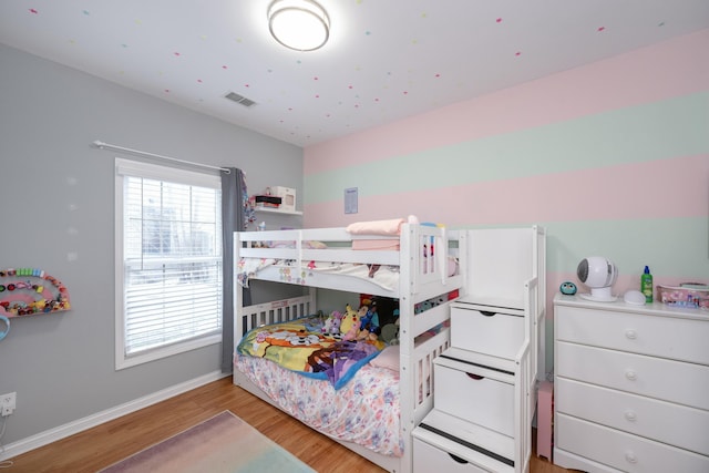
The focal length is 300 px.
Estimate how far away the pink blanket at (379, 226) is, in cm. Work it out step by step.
Edges: (345, 228), (404, 223)
True size ≈ 35.2 cm
Size in pixels = √((404 - 345)² + (228 - 223)²) = 59 px
Depth = focal length × true size / size in pixels = 300 × 35.2 / 59 = 179.0 cm
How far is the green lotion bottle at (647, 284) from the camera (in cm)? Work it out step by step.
Edges: (646, 265), (646, 303)
True size ≈ 22.4 cm
Size in pixels = 303 - 265 = 38 px
Depth = focal length × true size / size in pixels = 300 × 22.4 / 38 = 176.8 cm
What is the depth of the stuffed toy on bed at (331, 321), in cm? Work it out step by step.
Edges: (334, 310), (329, 334)
True size ≈ 22.8 cm
Size in pixels = √((334 - 329)² + (334 - 310)²) = 25 px
Depth = focal length × true size / size in pixels = 300 × 22.8 / 25 = 273.6 cm
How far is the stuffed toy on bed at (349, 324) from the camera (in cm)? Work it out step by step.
Edges: (350, 305), (345, 339)
True size ≈ 31.0 cm
Size in pixels = √((350 - 345)² + (339 - 305)²) = 34 px
Depth = focal length × true size / size in pixels = 300 × 31.0 / 34 = 273.5 cm
